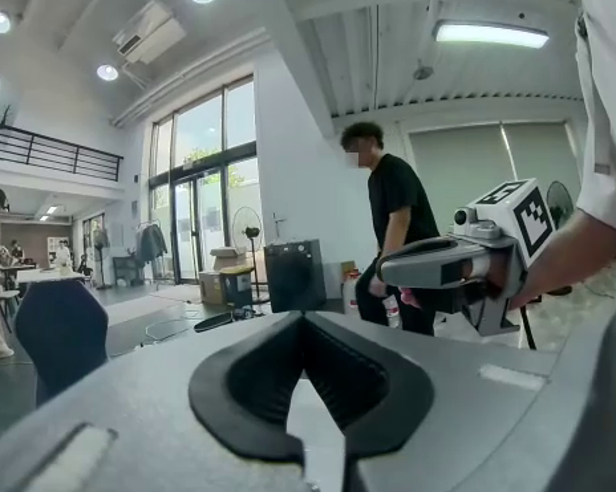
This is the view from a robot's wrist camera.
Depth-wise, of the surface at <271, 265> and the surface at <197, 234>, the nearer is the surface at <271, 265>.
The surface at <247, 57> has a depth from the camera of 9.8ft.
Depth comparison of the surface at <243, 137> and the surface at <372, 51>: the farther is the surface at <243, 137>.
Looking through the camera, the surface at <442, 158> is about 8.2ft away.
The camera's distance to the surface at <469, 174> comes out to 7.9ft.
